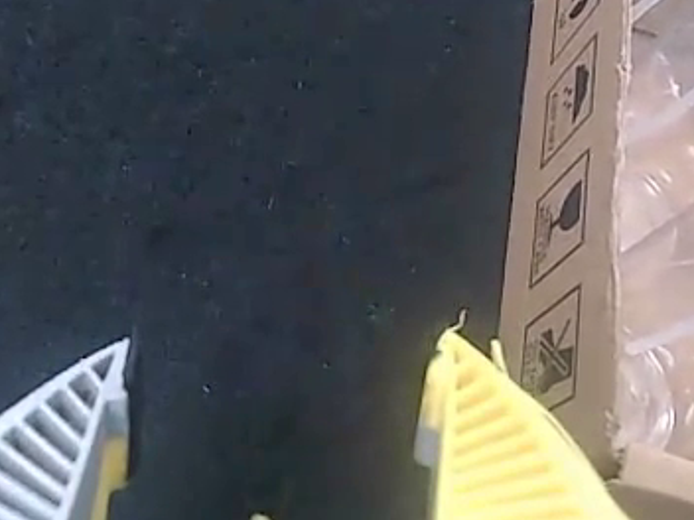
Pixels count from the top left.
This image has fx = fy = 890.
camera to point (188, 0) distance pls
Give it in m. -> about 0.236 metres
Which is farther from the spot the photo was taken from, point (32, 485) or point (373, 505)? -> point (373, 505)
What depth does the camera see point (464, 324) at, in m? -> about 0.214 metres
